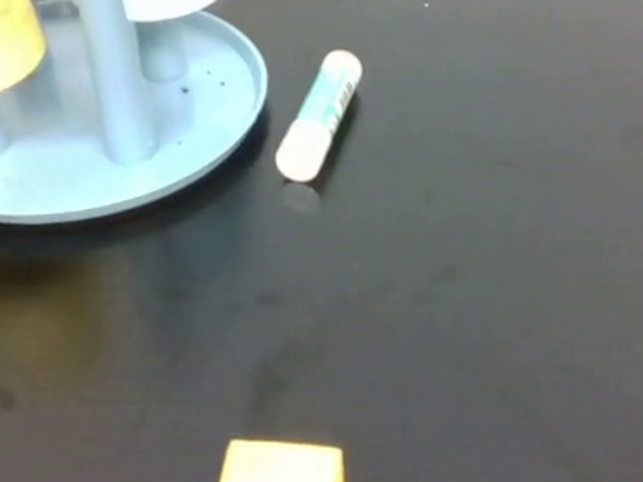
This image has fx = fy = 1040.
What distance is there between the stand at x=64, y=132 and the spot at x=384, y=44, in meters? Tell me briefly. That's roughly 0.169 m.
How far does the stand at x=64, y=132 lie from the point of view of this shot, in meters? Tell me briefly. About 0.479 m.
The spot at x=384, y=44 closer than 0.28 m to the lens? No.
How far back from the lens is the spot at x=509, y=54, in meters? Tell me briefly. Around 0.527 m.
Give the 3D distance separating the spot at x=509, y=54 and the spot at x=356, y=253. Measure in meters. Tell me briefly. It's about 0.167 m.
